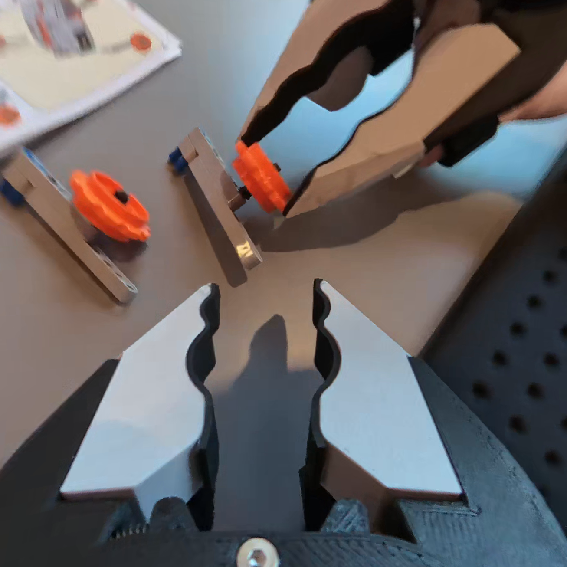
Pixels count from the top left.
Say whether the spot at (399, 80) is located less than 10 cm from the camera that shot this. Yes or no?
no
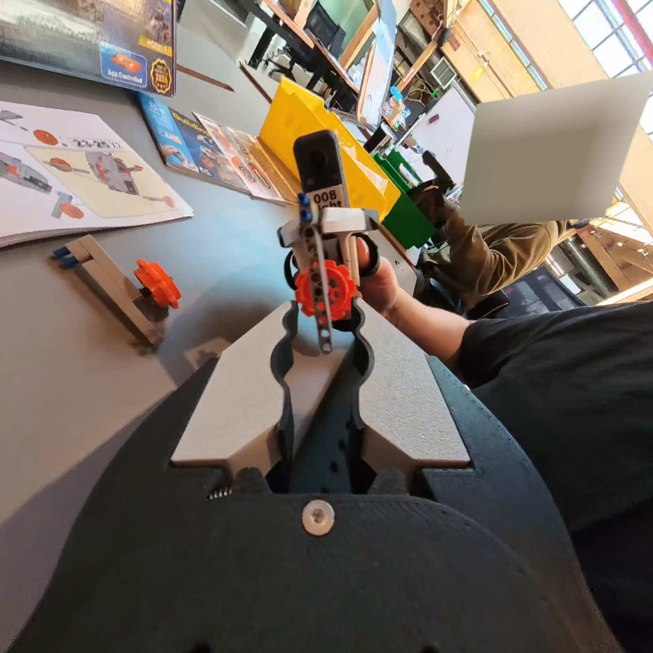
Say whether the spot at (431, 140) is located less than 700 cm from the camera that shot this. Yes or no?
yes
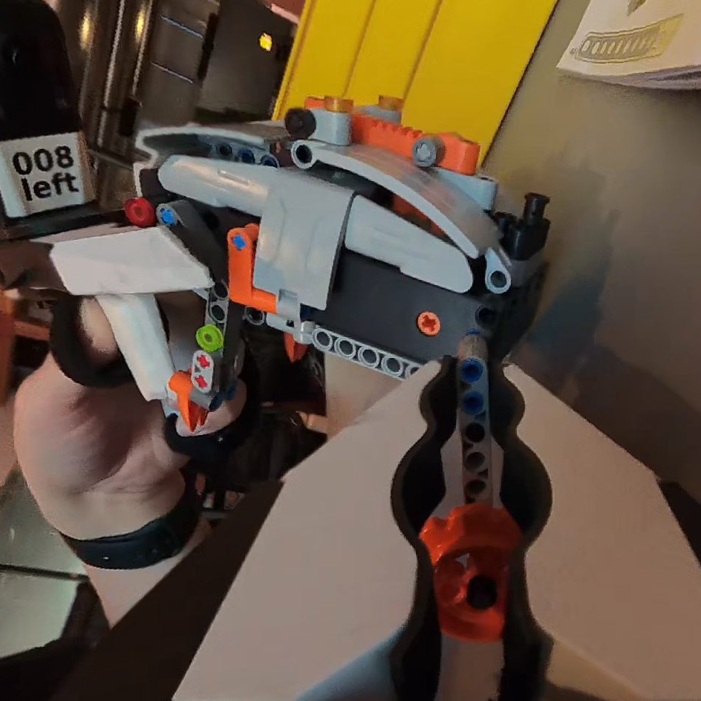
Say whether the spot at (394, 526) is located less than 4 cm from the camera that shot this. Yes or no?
no
